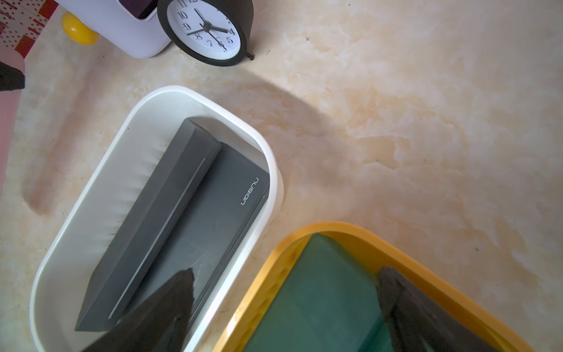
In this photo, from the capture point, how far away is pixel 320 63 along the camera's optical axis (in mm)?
217

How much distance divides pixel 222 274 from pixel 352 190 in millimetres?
142

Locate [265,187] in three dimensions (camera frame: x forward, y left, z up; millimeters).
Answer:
(180, 16, -13)

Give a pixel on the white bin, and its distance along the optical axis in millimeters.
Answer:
(183, 91), 173 millimeters

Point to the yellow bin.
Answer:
(334, 227)

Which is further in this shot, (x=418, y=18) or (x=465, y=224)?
(x=418, y=18)

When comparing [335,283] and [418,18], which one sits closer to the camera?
[335,283]

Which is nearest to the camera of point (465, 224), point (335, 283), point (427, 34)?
point (335, 283)

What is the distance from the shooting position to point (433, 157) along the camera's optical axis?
0.579 feet

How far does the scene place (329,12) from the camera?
0.734 ft

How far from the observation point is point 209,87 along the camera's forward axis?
0.815 feet

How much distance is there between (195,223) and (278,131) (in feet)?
0.398

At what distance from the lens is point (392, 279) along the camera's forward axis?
87mm

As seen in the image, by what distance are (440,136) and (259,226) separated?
176mm

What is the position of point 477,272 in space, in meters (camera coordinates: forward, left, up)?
(0.156, -0.154, -0.074)

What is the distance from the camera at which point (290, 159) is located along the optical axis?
0.682ft

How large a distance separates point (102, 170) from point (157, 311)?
17.3cm

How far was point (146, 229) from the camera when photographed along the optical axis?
0.566ft

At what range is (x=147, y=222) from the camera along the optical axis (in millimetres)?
171
